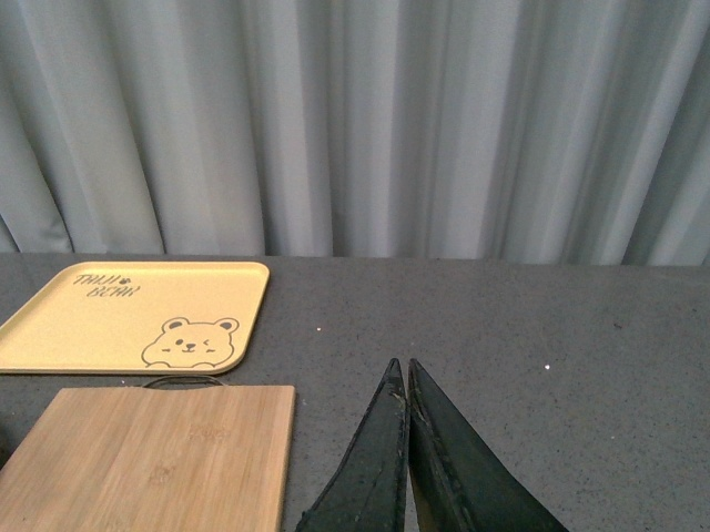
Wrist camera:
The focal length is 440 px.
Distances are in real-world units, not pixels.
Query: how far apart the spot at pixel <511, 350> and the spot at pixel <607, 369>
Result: 103mm
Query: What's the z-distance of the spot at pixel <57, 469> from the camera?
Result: 369mm
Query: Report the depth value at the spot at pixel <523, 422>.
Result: 427mm
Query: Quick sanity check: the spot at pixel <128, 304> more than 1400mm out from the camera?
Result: no
